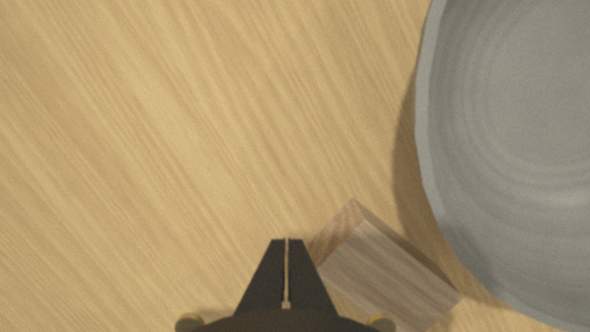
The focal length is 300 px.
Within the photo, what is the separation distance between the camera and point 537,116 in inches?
4.63

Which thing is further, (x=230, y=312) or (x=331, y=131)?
(x=230, y=312)

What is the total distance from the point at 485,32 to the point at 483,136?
38 mm

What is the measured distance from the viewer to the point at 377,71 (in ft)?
0.379

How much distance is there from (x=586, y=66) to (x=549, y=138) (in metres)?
0.028

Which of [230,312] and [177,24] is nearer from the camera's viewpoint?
[177,24]

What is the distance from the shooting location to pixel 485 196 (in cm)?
11.5

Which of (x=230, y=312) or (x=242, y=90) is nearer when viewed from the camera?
(x=242, y=90)

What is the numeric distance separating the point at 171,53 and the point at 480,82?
0.116m

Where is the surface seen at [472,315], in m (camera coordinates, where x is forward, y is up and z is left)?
(0.147, -0.073, -0.086)

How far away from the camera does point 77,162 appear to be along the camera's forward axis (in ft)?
0.401

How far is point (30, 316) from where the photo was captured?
0.465 ft

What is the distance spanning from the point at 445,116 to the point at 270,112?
6.4 centimetres

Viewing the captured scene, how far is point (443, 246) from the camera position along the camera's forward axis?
0.137 m

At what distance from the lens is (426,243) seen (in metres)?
0.136

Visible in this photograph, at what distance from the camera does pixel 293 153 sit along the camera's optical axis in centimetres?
12.3

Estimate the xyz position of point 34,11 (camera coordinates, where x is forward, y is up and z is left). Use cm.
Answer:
(10.7, 5.6, 9.4)
